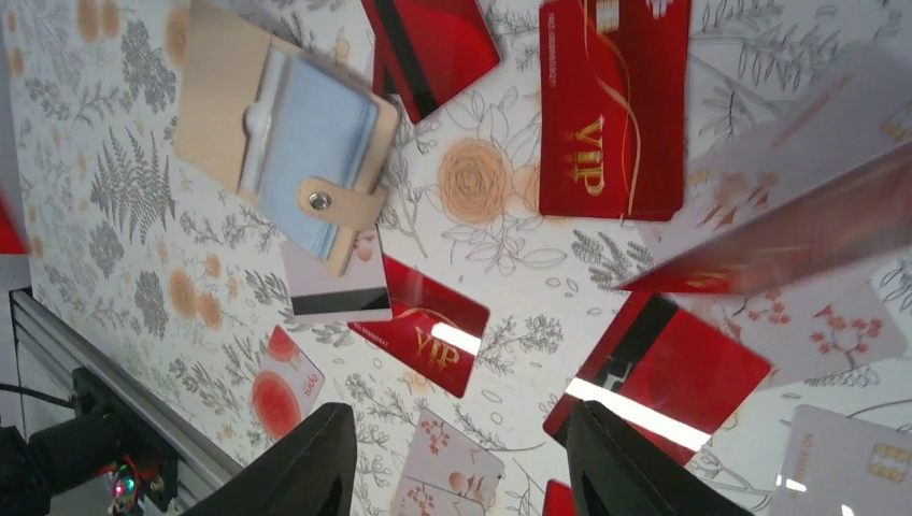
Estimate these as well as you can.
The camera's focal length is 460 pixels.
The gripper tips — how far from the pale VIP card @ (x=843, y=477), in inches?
5.9
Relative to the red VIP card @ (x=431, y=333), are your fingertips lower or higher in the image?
Lower
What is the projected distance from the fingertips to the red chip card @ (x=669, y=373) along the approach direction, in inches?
3.0
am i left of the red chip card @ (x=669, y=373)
Yes
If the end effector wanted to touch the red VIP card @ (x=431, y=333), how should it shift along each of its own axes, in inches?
0.8 to the left; 2.6 down; 5.2 forward
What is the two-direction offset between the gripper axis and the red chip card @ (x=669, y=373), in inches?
3.1 to the right; 1.8 down
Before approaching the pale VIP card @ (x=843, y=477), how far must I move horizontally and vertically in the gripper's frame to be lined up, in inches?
5.1 to the right; 2.4 down
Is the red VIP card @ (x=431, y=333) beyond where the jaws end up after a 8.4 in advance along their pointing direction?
No
